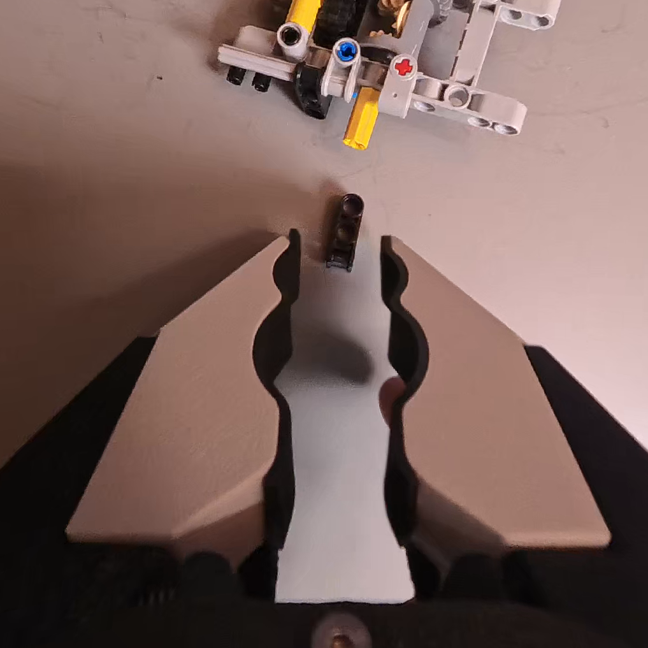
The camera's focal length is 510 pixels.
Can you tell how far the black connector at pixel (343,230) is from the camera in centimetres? Approx. 15.8 cm
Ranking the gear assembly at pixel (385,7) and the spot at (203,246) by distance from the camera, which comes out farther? The spot at (203,246)
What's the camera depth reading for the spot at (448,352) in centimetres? Approx. 9.2 cm
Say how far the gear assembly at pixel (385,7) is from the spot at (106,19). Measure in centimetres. Approx. 8.6 cm
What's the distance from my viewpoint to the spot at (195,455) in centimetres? Approx. 7.5 cm
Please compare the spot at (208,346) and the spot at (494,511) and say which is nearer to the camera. The spot at (494,511)
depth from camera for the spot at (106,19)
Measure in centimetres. Approx. 15.4 cm
